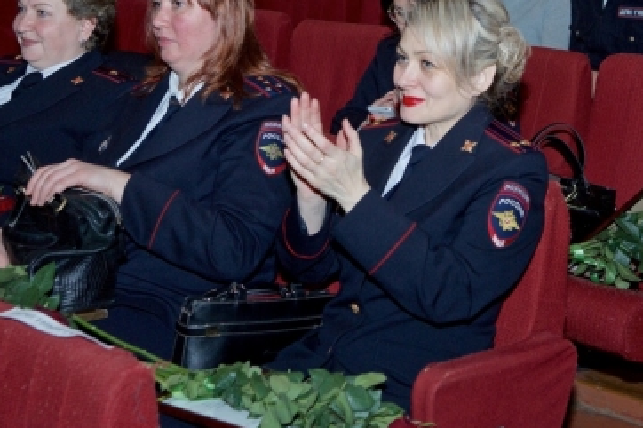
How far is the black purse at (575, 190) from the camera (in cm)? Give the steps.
Opposite edges: (554, 123), (596, 229)
Actual span ≈ 25.2 cm
Span in the image = √((596 - 554)² + (229 - 123)²) = 114 px
Focal length ≈ 1180 px
Distance = focal length × actual span / span in the image = 1180 × 25.2 / 114 = 260.8 cm
